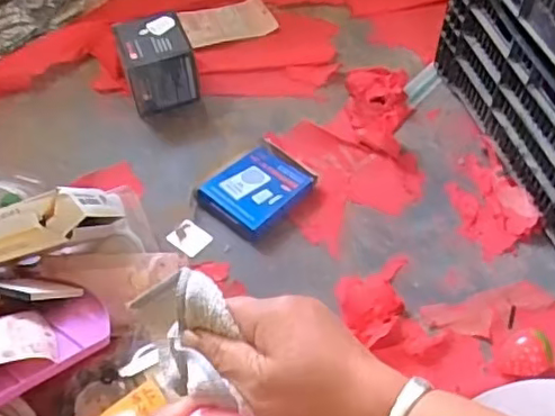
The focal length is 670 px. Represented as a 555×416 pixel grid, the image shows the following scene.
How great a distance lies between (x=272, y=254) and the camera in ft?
3.200

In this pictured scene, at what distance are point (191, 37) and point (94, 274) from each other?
1.771 feet

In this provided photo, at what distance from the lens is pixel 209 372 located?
1.069ft

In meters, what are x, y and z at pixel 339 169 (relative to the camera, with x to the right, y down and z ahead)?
(0.099, -0.062, 1.060)

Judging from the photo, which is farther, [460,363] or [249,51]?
[249,51]

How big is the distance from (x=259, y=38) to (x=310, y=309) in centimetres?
100.5

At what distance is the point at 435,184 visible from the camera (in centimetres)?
105.3

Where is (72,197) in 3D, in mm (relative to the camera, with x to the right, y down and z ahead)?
(-239, -12, 788)

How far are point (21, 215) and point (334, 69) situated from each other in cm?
62.6

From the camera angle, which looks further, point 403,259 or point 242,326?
point 403,259

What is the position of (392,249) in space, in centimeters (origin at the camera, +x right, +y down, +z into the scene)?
(17.2, 6.2, 98.9)

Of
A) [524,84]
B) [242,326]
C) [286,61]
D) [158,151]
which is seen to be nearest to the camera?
[242,326]

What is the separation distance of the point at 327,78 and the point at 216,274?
44.2 centimetres

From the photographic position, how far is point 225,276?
947 mm

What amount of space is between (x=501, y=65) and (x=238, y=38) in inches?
19.63

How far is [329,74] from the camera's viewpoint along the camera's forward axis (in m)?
1.191

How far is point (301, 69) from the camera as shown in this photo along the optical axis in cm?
120.6

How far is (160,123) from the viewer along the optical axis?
3.737 ft

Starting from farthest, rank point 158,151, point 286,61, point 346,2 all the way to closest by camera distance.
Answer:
point 346,2, point 286,61, point 158,151

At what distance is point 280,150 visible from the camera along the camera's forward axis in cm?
107.7

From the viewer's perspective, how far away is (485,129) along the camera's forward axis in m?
1.101

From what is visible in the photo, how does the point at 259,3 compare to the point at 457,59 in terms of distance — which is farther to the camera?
the point at 259,3

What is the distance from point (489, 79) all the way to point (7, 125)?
79.1cm
